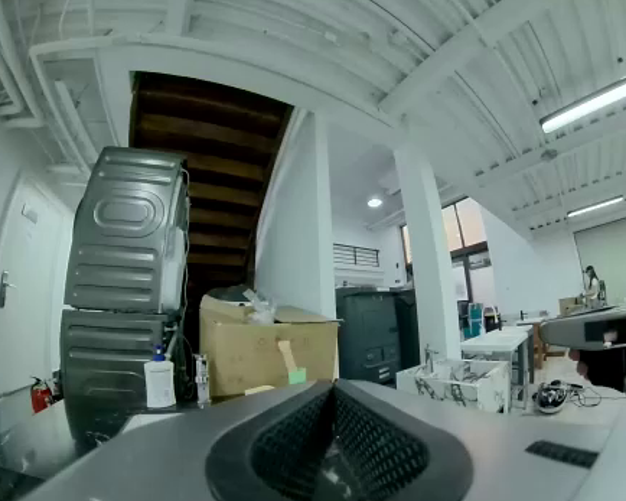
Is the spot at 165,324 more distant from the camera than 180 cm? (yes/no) No.
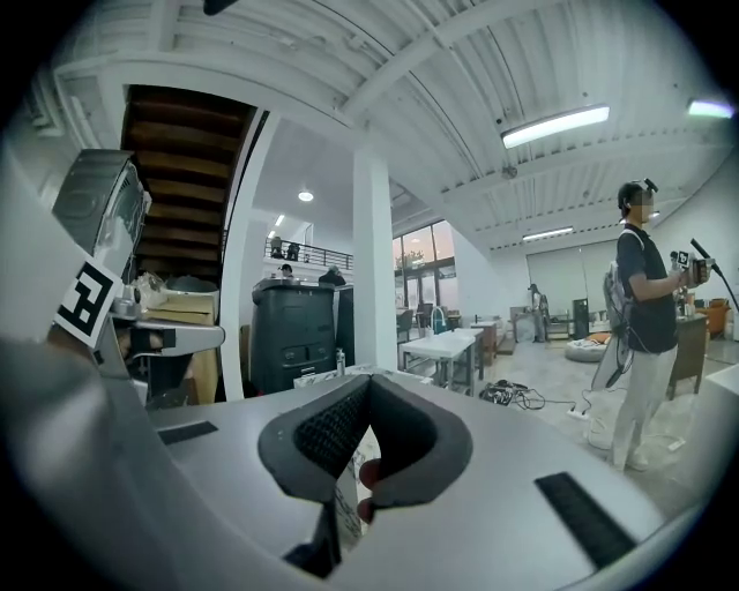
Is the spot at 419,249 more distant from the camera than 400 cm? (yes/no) Yes.
